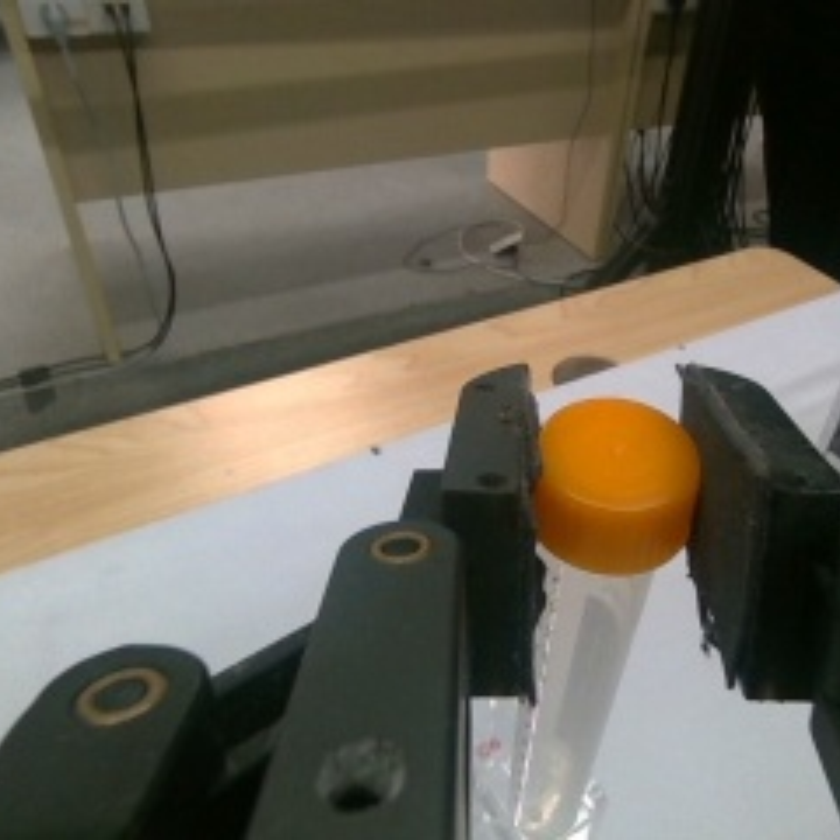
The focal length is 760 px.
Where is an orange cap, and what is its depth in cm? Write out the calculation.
Position in the image: (617, 481)
Endpoints: (617, 400), (617, 572)
Size in the image = 572 - 400 = 172 px
True size: about 2.0 cm
Depth = focal length * true size / size in the image = 760 * 2.0 / 172 = 8.8 cm
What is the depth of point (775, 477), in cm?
7.4
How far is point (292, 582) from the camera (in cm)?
30.6
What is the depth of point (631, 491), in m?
0.080
